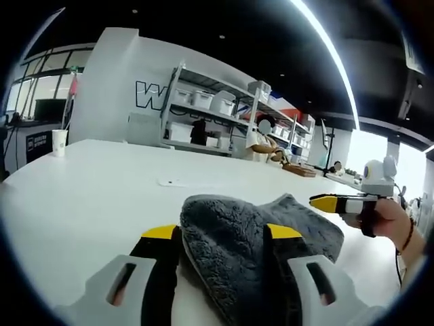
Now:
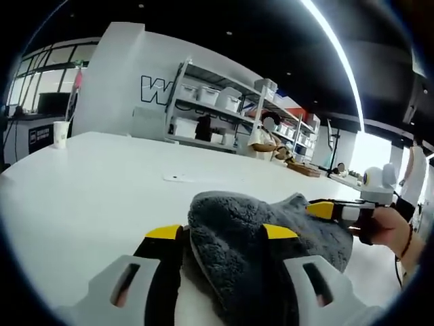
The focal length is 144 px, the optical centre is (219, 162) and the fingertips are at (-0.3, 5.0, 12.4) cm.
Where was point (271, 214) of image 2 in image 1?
[257, 215]
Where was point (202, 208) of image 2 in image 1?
[192, 210]
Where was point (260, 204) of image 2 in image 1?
[246, 205]
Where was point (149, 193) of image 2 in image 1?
[146, 197]
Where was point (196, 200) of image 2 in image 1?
[186, 202]
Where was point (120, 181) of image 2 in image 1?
[118, 185]
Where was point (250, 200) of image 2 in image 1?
[236, 201]
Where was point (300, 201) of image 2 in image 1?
[289, 201]
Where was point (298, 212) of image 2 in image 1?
[287, 212]
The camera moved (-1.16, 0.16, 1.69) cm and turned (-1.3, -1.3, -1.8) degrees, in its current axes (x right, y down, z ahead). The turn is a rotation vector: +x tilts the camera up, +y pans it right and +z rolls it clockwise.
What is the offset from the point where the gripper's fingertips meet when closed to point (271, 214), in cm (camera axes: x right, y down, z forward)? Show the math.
Same point in image 1: (257, 215)
Lens distortion: too large to triangulate
Depth ~ 14.2 cm
Right of the camera ~ 5.7 cm
Down from the camera ~ 5.7 cm
From the fingertips = (right, down, depth) - fingertips = (5.7, 5.7, 14.2) - (-0.3, 5.0, 12.4) = (6.0, 0.7, 1.8) cm
Would the fingertips close on that exact spot? no
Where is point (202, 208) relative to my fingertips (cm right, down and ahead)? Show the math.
Same point in image 1: (192, 210)
Lens distortion: small
Without the rotation = (192, 210) rotated by (1.3, 1.3, 1.8) degrees = (194, 205)
Parallax in x = 194 - 202 = -8 px, too small to triangulate
Depth ~ 12.4 cm
Right of the camera = (x - centre x) * depth / focal length = (202 - 219) * 12.4 / 144 = -1.5 cm
Down from the camera = (y - centre y) * depth / focal length = (208 - 162) * 12.4 / 144 = 4.0 cm
From the fingertips = (right, down, depth) - fingertips = (-1.5, 4.0, 12.4) - (-0.3, 5.0, 12.4) = (-1.2, -1.0, 0.0) cm
Would the fingertips close on that exact spot? yes
